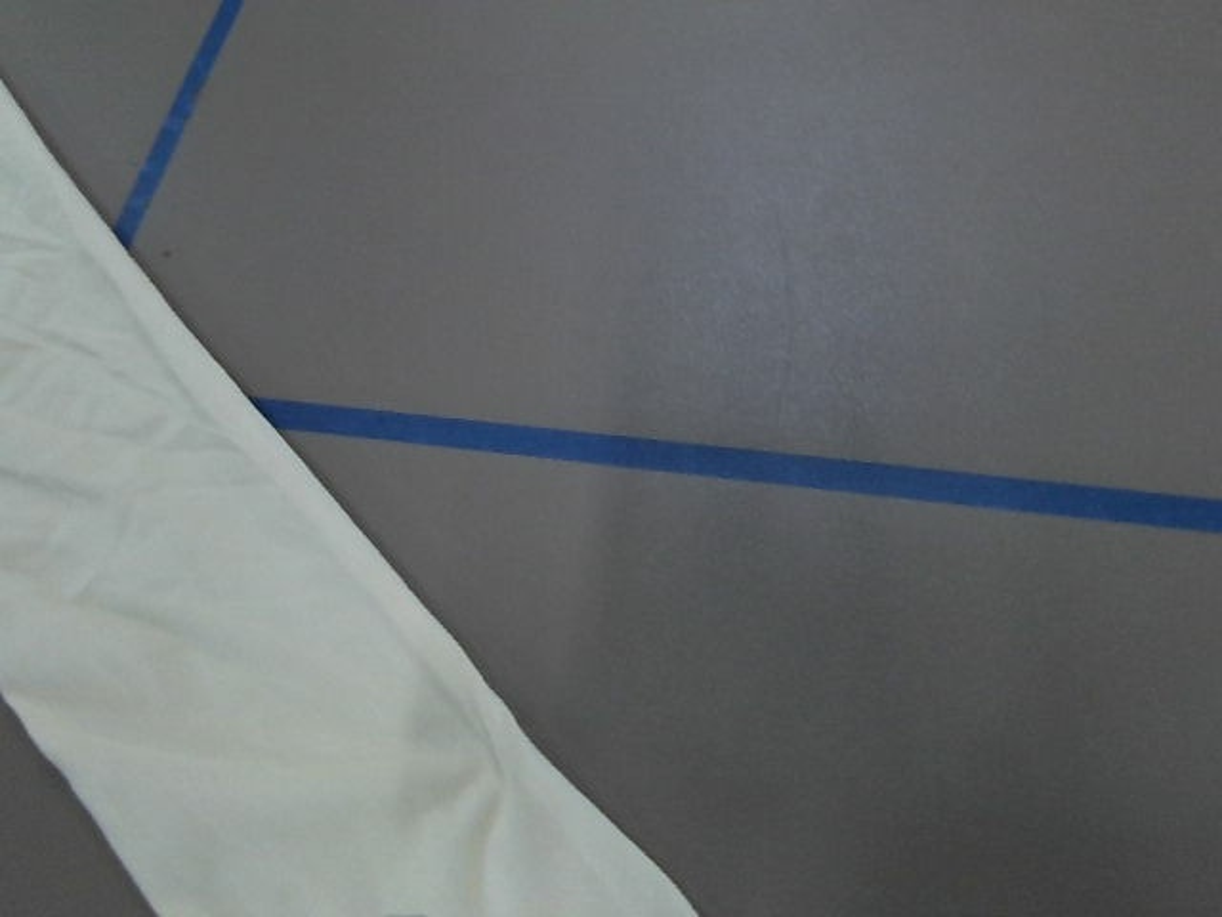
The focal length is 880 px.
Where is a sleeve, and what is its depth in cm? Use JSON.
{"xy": [212, 652], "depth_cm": 25.6}
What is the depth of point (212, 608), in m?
0.261
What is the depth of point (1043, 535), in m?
0.245
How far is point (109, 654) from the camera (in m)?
0.259
